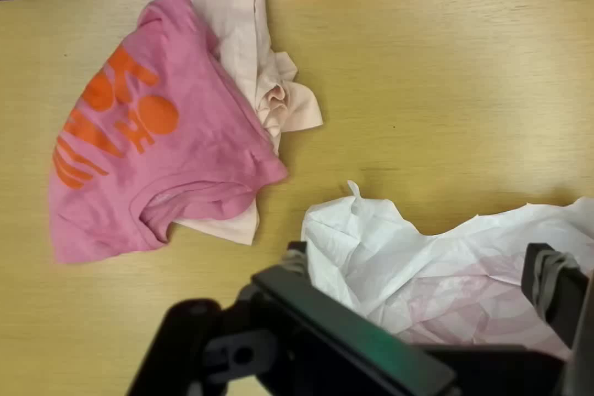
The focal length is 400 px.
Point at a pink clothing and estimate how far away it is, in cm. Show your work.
Pixel: (207, 126)
Opposite edges: (49, 187), (235, 87)
Size in the image = √((235 - 49)² + (187 - 87)²) = 211 px
Actual size ≈ 20.5 cm
Depth = focal length · actual size / size in the image = 400 · 20.5 / 211 = 38.9 cm
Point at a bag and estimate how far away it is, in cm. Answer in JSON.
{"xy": [366, 248], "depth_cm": 44.0}
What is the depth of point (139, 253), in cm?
47.2
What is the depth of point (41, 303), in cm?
49.2
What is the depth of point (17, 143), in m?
0.445
